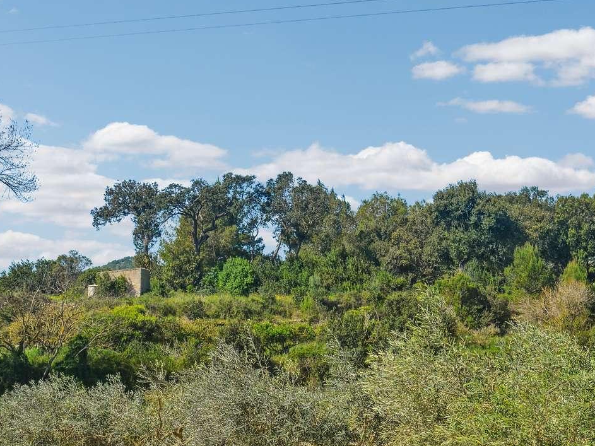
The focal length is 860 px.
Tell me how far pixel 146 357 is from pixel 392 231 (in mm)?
25956

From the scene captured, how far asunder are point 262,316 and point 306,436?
3688 centimetres

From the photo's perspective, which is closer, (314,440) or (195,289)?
(314,440)

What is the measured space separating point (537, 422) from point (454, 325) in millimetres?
31666

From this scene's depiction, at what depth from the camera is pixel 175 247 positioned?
65508 mm

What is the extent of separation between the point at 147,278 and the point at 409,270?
19065 millimetres

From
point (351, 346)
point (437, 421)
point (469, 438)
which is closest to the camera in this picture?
point (469, 438)

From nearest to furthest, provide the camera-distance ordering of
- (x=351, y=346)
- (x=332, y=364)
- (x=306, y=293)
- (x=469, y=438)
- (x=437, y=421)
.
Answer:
(x=469, y=438), (x=437, y=421), (x=332, y=364), (x=351, y=346), (x=306, y=293)

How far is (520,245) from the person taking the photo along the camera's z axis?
2490 inches

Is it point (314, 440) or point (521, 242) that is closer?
point (314, 440)

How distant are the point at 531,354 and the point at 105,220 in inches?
2589

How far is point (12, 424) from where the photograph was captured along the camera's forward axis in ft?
69.2

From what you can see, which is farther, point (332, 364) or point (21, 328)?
point (21, 328)

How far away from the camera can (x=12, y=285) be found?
186 ft

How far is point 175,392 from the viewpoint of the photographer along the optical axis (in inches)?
774

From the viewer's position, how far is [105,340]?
46.2 metres

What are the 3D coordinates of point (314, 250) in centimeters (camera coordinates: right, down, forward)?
(131, 208, 6439)

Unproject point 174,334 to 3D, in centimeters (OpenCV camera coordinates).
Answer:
(-650, 602, 4728)

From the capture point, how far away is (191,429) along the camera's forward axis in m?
16.9

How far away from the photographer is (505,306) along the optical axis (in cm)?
4897

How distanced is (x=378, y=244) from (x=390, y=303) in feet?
48.8

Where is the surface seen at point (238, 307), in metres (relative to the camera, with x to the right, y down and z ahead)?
(-3.41, 5.04, 51.92)

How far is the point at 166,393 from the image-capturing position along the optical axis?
20008 millimetres
